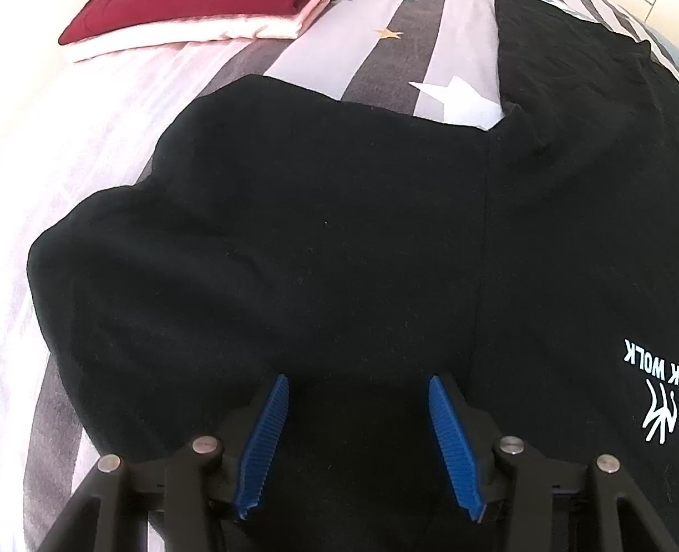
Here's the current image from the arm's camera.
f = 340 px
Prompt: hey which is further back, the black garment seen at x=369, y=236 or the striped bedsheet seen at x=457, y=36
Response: The striped bedsheet.

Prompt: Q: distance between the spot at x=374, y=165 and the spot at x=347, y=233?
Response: 4 cm.

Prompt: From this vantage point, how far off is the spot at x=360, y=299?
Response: 12 cm.

